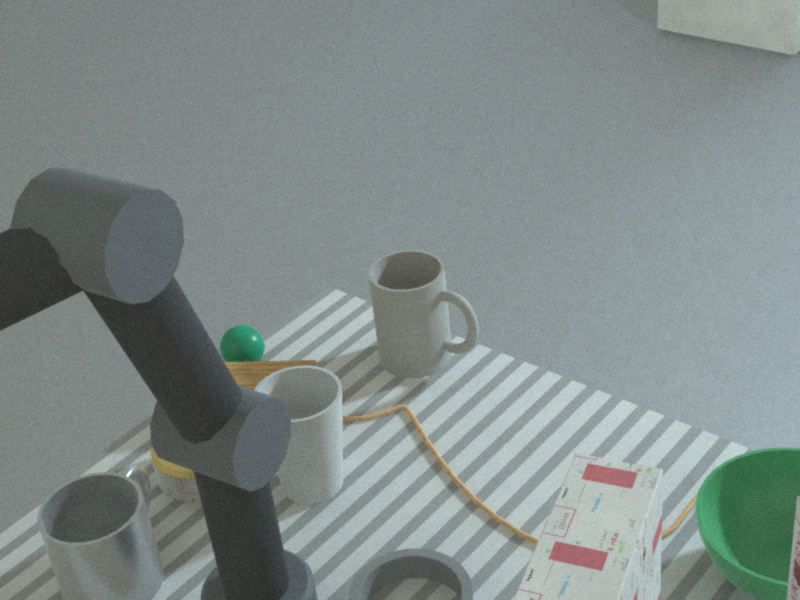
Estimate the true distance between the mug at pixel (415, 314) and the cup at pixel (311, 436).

~188 millimetres.

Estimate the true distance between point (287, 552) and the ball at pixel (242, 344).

~283 millimetres.

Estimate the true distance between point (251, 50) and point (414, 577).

~2941 millimetres.

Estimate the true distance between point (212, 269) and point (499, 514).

~1800 millimetres.

